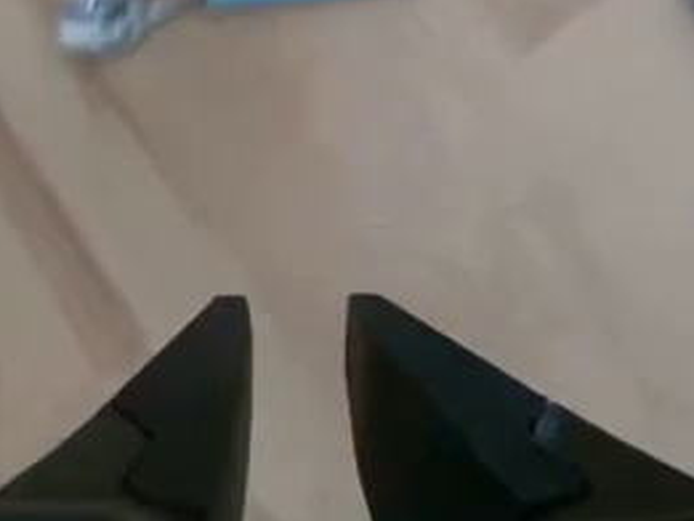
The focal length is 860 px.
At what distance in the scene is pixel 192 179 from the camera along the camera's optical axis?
35.1cm

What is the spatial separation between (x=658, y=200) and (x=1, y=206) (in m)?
0.265

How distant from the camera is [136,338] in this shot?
35.1 centimetres

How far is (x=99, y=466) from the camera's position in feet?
0.204

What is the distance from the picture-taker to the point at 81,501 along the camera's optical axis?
58 mm

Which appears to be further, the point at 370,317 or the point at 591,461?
the point at 370,317

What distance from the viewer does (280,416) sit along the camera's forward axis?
345mm

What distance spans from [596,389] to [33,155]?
0.803 ft

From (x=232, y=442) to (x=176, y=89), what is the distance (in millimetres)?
299

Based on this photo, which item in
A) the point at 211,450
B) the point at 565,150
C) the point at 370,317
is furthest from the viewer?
the point at 565,150

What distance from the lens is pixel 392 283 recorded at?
1.125ft

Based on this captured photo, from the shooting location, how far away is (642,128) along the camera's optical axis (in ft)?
1.106

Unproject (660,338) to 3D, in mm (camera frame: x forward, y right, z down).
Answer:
(334, 110, 27)

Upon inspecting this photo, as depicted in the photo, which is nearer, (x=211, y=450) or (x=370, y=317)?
(x=211, y=450)

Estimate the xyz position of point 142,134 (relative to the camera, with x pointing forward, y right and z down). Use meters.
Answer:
(0.354, -0.088, -0.054)

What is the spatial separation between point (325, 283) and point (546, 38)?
0.128 metres

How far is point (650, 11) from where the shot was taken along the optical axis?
0.338 metres

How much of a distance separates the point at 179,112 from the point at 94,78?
0.139 ft

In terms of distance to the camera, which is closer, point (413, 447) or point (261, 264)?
point (413, 447)

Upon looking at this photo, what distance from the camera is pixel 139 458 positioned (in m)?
0.064

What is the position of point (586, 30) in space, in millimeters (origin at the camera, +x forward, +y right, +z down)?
(340, 90, -89)

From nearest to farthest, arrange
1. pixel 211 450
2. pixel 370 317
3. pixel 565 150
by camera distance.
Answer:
pixel 211 450 → pixel 370 317 → pixel 565 150

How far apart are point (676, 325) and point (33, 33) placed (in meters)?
0.286
